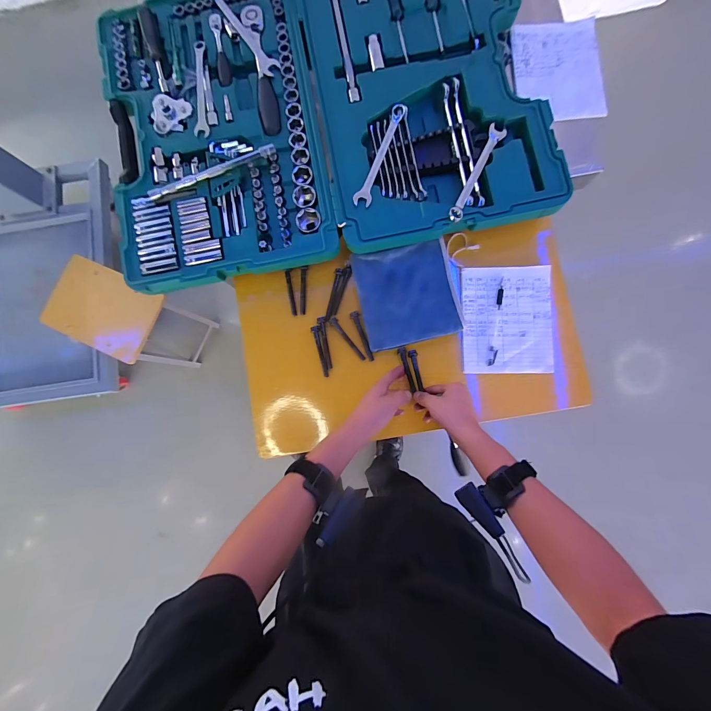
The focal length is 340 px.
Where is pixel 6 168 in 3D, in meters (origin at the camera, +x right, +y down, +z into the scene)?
(-1.211, -0.649, 1.174)

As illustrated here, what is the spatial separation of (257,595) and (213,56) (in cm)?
83.1

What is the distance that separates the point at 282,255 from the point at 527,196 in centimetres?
41.2

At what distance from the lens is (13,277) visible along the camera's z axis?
133.3 cm

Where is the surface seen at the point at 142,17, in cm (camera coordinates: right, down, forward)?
(-37.7, -59.8, 59.9)

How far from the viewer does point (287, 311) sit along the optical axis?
62.3cm

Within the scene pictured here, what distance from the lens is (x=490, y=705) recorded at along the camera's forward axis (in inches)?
9.21

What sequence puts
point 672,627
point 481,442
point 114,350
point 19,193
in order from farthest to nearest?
point 19,193
point 114,350
point 481,442
point 672,627

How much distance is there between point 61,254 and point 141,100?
112.2 centimetres

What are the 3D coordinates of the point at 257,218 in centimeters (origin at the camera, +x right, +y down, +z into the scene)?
(-16.9, -23.4, 58.1)

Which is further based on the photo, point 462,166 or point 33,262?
point 33,262

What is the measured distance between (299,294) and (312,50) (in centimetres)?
42.7

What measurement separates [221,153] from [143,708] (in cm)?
69.3

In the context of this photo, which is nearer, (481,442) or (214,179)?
(481,442)

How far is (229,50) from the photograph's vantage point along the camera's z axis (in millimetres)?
610

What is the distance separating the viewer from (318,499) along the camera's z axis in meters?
0.39

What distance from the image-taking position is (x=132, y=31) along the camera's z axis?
625 millimetres

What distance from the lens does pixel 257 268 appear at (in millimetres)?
576

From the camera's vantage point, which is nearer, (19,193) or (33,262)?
(19,193)

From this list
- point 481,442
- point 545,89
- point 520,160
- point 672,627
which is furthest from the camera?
point 545,89

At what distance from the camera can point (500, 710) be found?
230 mm

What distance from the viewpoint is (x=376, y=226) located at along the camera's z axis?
0.56m

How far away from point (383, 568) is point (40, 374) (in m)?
1.69
